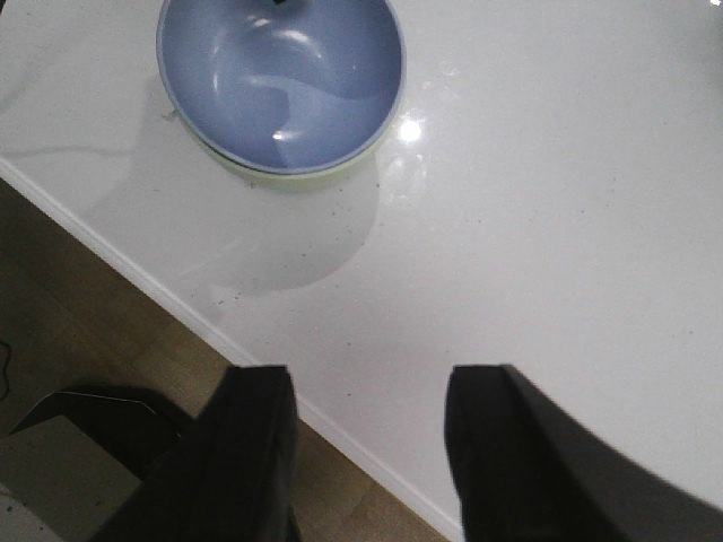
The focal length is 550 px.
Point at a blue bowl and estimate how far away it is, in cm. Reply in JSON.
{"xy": [287, 85], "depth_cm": 36.6}
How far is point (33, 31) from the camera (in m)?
0.39
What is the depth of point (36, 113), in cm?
36.8
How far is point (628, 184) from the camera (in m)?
0.38
